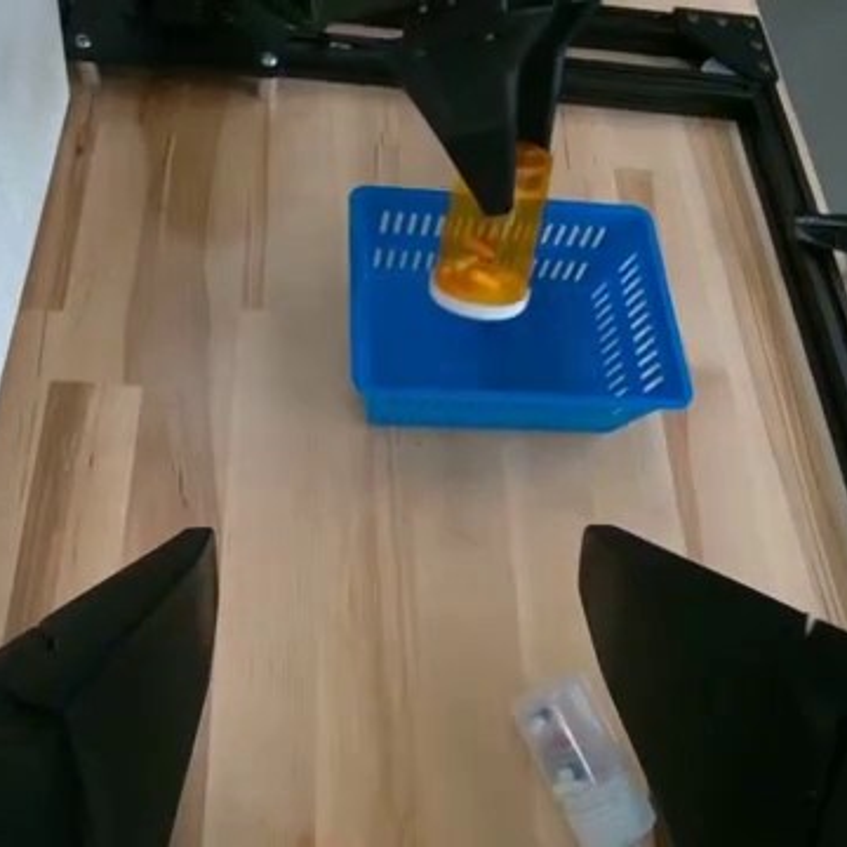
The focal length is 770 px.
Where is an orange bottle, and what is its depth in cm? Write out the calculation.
Pixel: (481, 278)
Endpoints: (448, 221), (538, 237)
Size in pixels = √((538 − 448)² + (237 − 221)²) = 91 px
Real size ≈ 3.8 cm
Distance from the camera = focal length × real size / size in pixels = 770 × 3.8 / 91 = 32.2 cm
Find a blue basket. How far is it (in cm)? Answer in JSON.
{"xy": [575, 365], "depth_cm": 40.5}
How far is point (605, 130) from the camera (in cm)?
48.6
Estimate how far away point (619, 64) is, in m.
0.49
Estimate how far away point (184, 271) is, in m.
0.40
